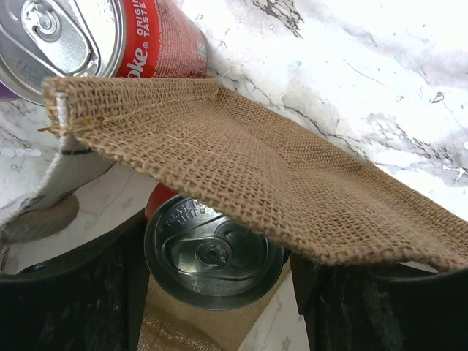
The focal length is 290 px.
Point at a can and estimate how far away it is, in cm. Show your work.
Location: (205, 259)
Endpoints: (147, 227), (265, 292)
Apparent size = √((265 − 147)² + (292 − 227)²) = 135 px
Physical size ≈ 5.1 cm
Depth = focal length × physical size ÷ apparent size = 290 × 5.1 ÷ 135 = 11.0 cm
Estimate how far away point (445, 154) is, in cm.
20.2
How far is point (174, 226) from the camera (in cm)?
10.5
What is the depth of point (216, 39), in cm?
19.5
